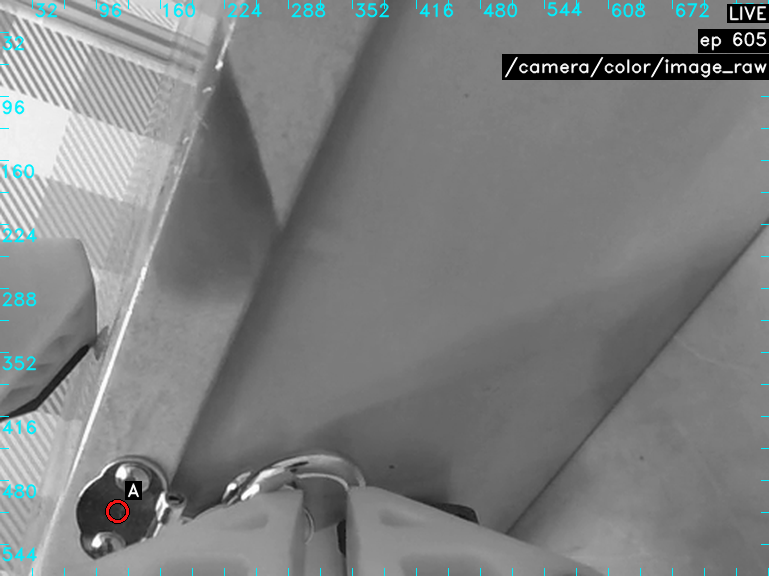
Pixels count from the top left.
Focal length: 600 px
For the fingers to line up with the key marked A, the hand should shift three centimetres to the left.
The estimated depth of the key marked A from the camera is nine centimetres.
